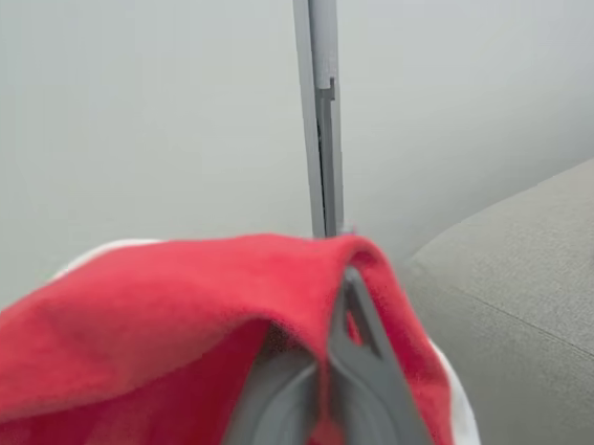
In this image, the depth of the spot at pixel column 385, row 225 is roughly 988 millimetres.
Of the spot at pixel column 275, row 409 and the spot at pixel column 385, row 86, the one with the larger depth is the spot at pixel column 385, row 86.
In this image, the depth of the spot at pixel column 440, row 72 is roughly 930 millimetres.
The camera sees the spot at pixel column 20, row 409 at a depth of 97 millimetres.
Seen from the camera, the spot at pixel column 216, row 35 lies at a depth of 667 millimetres.
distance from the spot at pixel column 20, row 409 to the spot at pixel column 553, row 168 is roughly 1413 millimetres
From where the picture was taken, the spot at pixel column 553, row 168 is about 1296 millimetres away.
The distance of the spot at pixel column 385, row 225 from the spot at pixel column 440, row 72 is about 302 millimetres.
